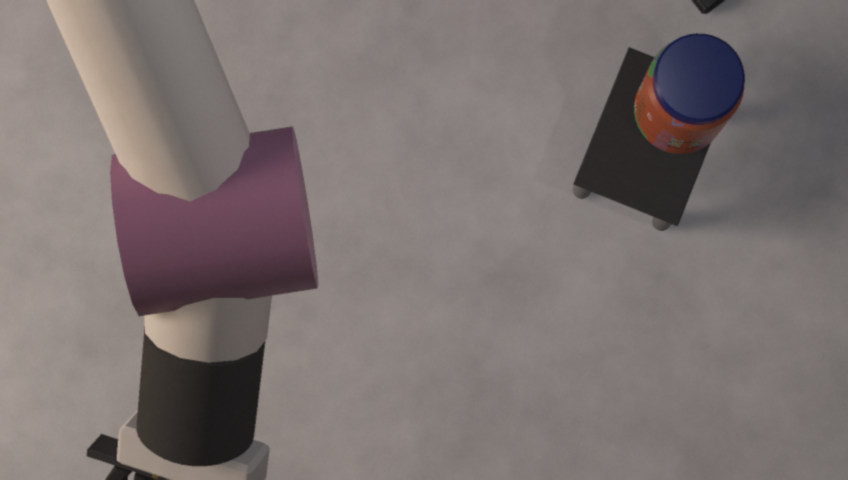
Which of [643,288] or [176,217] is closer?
[176,217]

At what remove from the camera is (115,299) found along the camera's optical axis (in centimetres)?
148.0

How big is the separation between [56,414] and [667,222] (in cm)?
47.7

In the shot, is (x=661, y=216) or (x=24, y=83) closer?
(x=661, y=216)

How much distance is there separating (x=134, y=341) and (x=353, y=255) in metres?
0.177

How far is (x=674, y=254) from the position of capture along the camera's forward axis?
148.3 cm

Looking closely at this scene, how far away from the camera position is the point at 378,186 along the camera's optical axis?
1491 mm

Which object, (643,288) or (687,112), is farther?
(643,288)

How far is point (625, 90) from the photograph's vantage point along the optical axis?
1.425 metres

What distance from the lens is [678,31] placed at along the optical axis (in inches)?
59.29

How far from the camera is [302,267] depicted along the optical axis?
3.428 ft

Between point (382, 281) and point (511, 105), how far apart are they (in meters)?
0.168

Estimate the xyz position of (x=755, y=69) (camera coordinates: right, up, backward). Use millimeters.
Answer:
(254, 131, -1502)

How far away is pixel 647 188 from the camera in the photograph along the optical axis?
141.5cm

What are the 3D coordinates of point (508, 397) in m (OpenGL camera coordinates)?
(0.063, -0.118, -1.469)

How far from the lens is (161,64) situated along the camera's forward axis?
3.286 ft

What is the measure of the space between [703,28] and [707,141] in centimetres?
15.3
